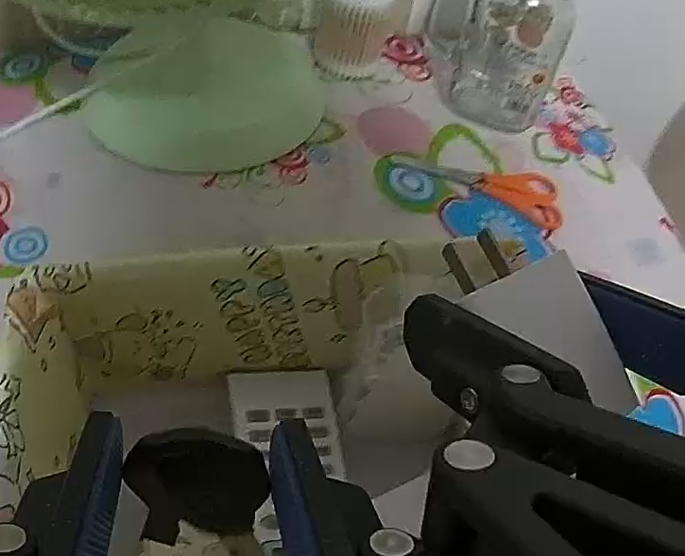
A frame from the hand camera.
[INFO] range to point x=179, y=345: 22.2 cm
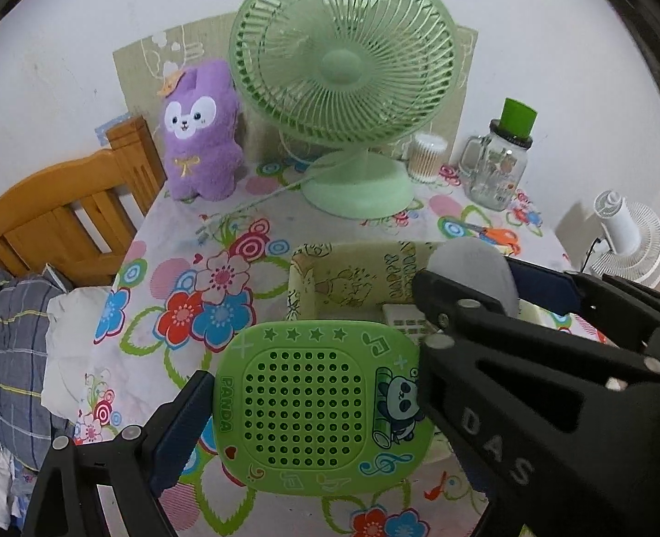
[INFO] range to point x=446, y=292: 10.4 cm
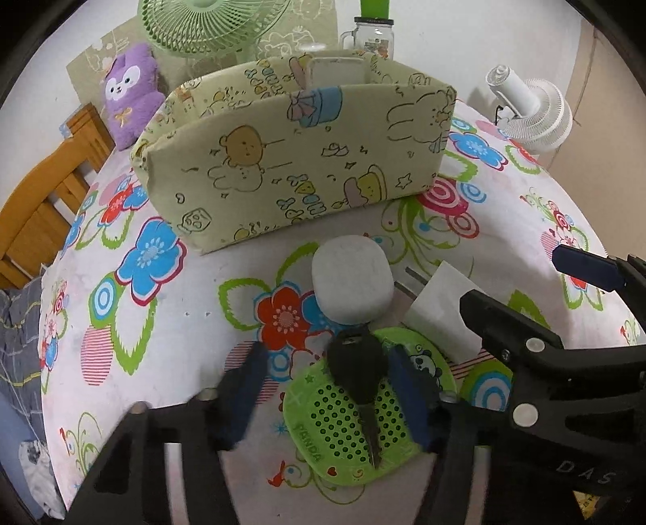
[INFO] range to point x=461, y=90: 51.0 cm
